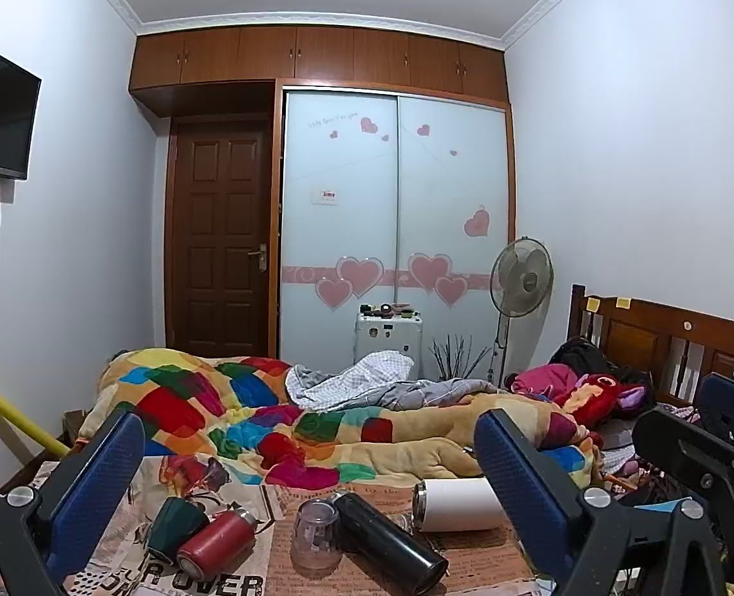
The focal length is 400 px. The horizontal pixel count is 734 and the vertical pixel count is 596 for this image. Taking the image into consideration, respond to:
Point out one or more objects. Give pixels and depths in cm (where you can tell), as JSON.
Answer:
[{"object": "red flask", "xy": [218, 540], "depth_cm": 42.6}, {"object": "black flask", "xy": [388, 542], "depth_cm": 44.6}, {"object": "dark green cup", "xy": [174, 522], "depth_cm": 42.8}, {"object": "white cup", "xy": [460, 504], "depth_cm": 51.2}, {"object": "multicoloured quilt", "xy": [308, 419], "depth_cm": 105.7}, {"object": "clear glass cup", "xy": [316, 536]}]

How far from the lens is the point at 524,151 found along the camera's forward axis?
232.6 cm

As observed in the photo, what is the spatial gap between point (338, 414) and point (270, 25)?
2439mm

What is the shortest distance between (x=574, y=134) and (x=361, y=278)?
152.9 cm

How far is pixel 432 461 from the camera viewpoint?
2.826 feet

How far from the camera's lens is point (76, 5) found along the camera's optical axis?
1.164m

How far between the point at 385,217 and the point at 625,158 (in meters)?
1.470

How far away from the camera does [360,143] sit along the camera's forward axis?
7.715 feet

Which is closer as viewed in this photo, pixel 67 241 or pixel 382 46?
pixel 67 241

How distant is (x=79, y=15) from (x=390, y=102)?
1.950 metres

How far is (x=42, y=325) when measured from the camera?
133.5 cm

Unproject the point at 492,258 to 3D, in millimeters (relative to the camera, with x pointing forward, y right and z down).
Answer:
(2535, 841, -260)

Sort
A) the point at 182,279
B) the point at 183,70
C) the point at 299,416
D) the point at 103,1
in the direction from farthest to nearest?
the point at 182,279, the point at 183,70, the point at 103,1, the point at 299,416

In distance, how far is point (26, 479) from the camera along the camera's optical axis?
1.070 metres

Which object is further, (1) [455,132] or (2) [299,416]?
(1) [455,132]

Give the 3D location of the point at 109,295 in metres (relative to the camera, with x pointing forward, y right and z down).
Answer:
(2.056, -1.568, -0.020)

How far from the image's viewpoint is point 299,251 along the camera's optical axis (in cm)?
238.1

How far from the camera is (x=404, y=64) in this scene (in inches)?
90.03
